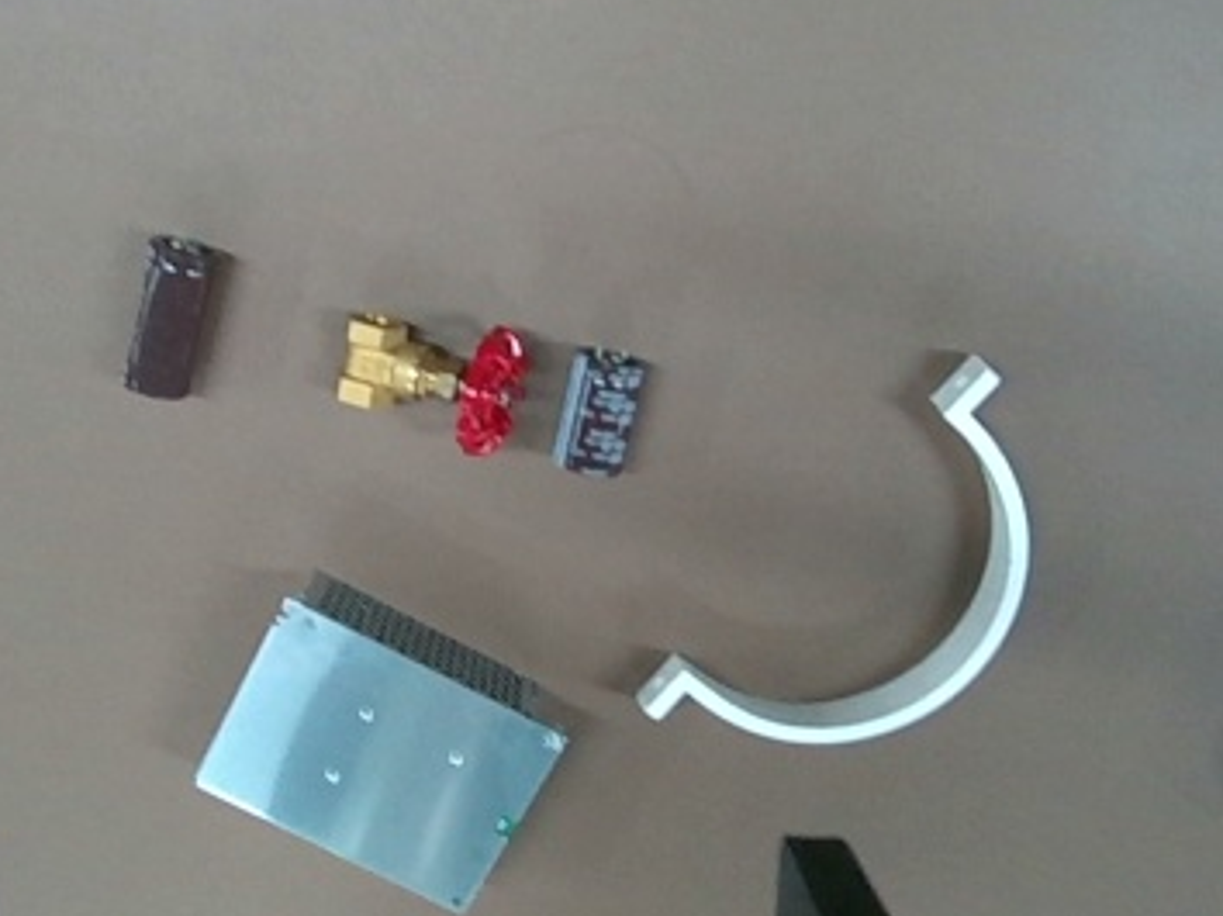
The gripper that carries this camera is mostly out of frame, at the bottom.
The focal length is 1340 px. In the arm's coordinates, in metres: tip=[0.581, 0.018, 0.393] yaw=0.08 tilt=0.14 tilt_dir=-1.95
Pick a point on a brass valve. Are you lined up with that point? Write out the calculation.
Brass valve: at (392, 368)
Going straight down, the gripper lands at: (496, 369)
Error right in the image: about -0.042 m
Error up in the image: about -0.003 m
Image right, in the arm's axes = (cos(yaw), sin(yaw)) = (cos(0.08), sin(0.08)) = (0.997, 0.080)
Image up, in the arm's axes = (-sin(yaw), cos(yaw)) = (-0.080, 0.997)
Move = error right * image right + error up * image up = -0.042 * (0.997, 0.080) + (-0.003) * (-0.080, 0.997) = (-0.042, -0.006) m
Target = tip + move = (0.581, 0.018) + (-0.042, -0.006) = (0.539, 0.012) m
Distance to move = sqrt((-0.042)^2 + (-0.006)^2) = 0.042 m
Lined up (within 0.02 m)? 0.042 >= 0.02, so no
